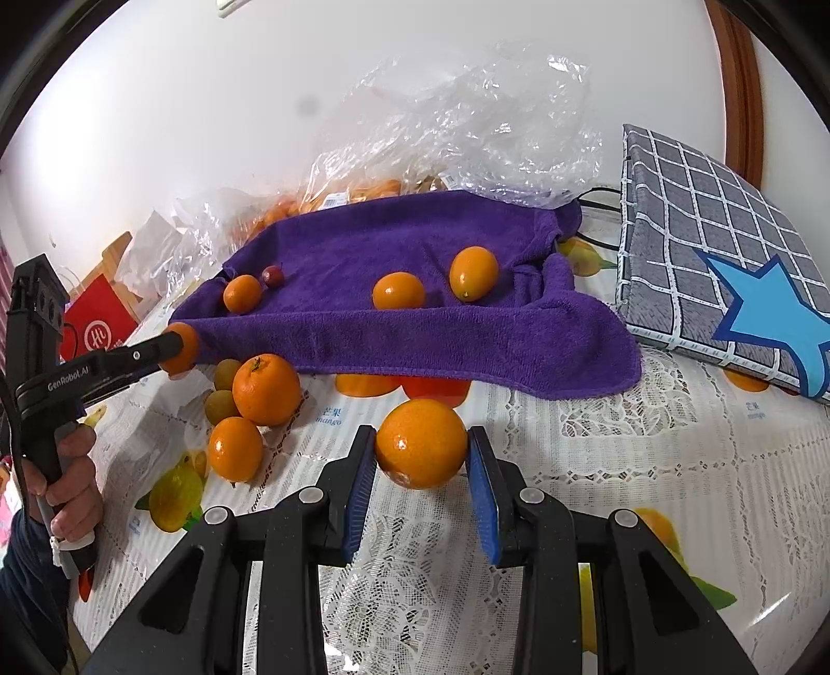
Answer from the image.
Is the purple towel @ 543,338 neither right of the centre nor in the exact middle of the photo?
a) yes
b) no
b) no

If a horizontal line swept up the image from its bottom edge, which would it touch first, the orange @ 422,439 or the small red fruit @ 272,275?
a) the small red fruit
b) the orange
b) the orange

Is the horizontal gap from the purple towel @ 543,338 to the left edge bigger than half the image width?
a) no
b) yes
b) yes

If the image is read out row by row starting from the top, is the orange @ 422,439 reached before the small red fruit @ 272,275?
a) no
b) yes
a) no

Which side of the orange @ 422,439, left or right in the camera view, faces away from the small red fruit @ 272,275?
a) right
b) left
a) right

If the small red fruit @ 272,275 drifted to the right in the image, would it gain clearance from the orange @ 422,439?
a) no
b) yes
a) no

